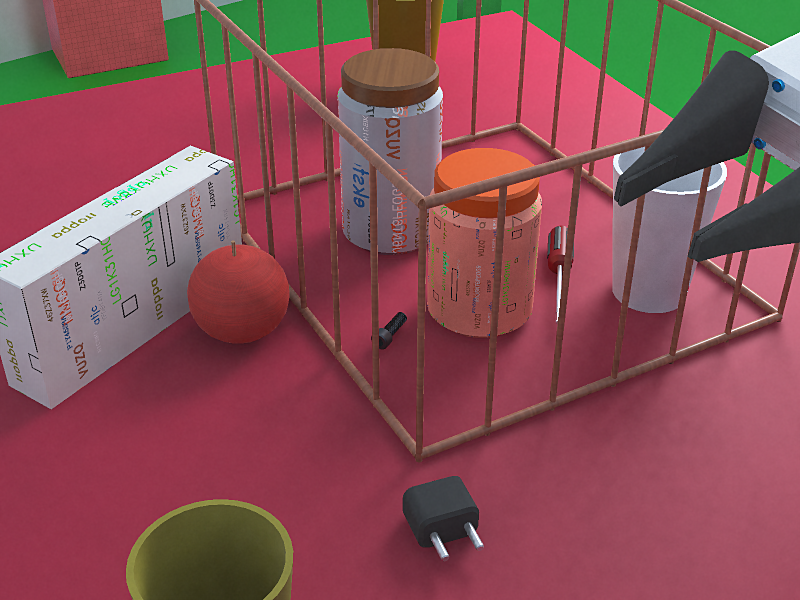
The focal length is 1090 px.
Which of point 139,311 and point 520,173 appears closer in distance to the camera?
point 520,173

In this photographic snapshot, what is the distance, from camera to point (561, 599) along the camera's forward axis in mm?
541

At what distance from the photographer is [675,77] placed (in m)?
3.105

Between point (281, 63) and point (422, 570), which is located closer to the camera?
point (422, 570)

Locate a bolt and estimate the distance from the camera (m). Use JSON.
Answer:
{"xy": [390, 330], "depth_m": 0.702}

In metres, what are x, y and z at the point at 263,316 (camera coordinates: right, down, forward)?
(-0.085, 0.010, 0.676)

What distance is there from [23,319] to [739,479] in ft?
1.350

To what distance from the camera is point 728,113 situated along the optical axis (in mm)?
400

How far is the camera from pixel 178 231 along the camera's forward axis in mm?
694

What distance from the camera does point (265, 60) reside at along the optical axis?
64.9 cm

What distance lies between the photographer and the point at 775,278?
30.12 inches

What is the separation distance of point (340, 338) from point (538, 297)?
0.488ft

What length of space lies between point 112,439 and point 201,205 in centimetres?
16.4

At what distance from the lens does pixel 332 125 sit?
23.01 inches

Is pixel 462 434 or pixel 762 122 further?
pixel 462 434

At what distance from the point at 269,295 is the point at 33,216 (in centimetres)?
25.9

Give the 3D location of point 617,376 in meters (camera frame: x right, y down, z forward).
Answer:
(0.133, 0.047, 0.669)

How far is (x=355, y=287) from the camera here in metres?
0.756
